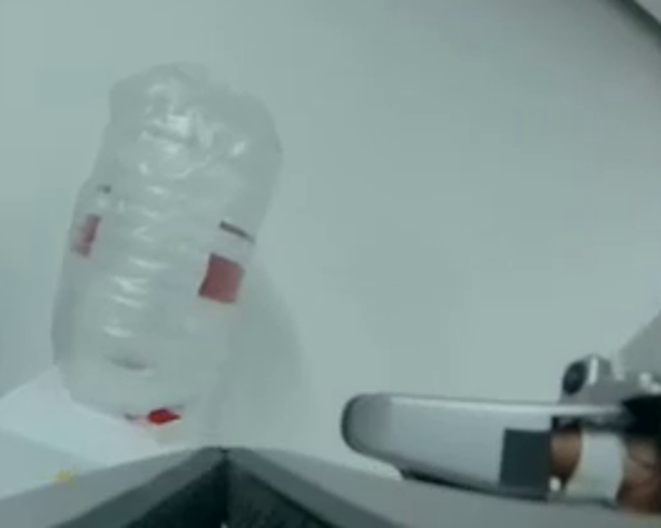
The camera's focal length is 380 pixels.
Query: Between the spot at pixel (544, 194) and the spot at pixel (169, 116), how far is it (cm)? Roughly is fine.
Result: 110 cm.
Query: How much is the distance from the spot at pixel (106, 320) to the spot at pixel (64, 202) (cm)? Roughly is fine.
Result: 52 cm.
Query: Range to the spot at pixel (544, 194) (cm)? Roughly is fine.
Result: 113 cm.
Query: From the camera, how far is the spot at pixel (106, 64) (cm)? Roughly is fine.
Result: 77 cm.
